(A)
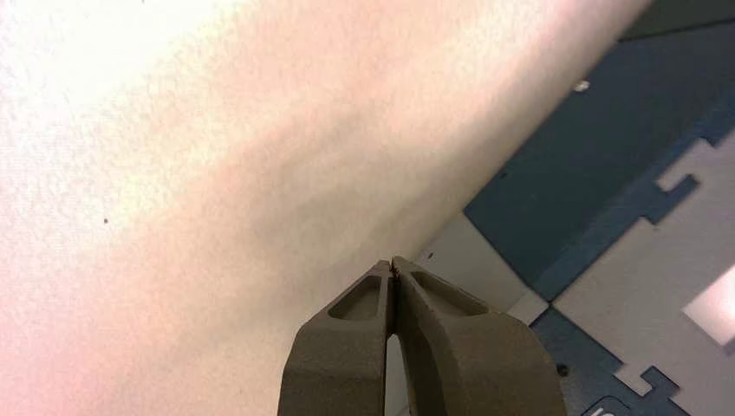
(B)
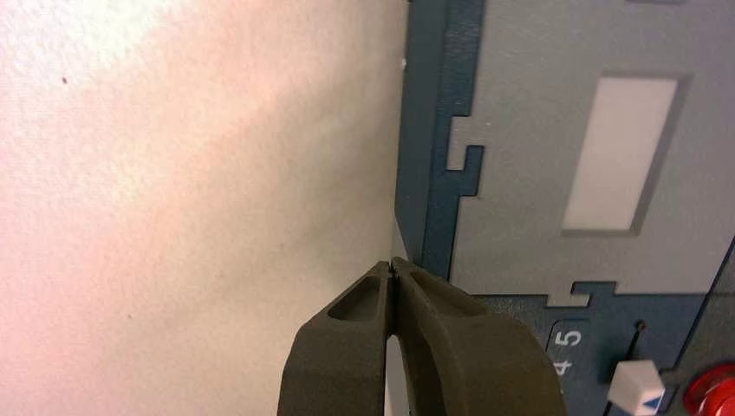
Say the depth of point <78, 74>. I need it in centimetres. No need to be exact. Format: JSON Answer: {"value_cm": 18}
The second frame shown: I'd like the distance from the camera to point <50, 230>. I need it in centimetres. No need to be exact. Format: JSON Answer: {"value_cm": 21}
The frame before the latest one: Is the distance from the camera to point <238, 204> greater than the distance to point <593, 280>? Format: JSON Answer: {"value": true}
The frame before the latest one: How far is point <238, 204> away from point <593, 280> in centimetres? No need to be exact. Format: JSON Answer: {"value_cm": 16}
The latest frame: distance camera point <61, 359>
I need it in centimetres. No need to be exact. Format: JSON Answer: {"value_cm": 24}
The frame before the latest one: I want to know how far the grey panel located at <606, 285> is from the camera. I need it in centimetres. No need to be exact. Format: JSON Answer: {"value_cm": 12}
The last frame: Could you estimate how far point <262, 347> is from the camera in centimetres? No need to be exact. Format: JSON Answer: {"value_cm": 25}
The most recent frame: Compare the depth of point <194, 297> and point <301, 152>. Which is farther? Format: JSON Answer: {"value": "point <194, 297>"}
